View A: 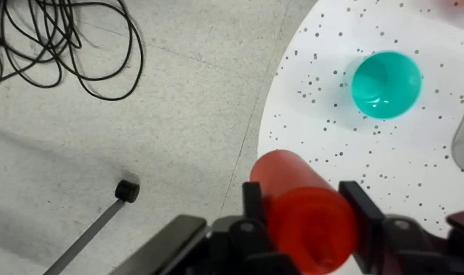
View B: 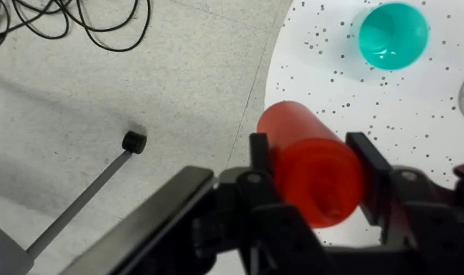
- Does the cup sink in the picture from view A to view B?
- no
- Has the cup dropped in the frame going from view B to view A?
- yes
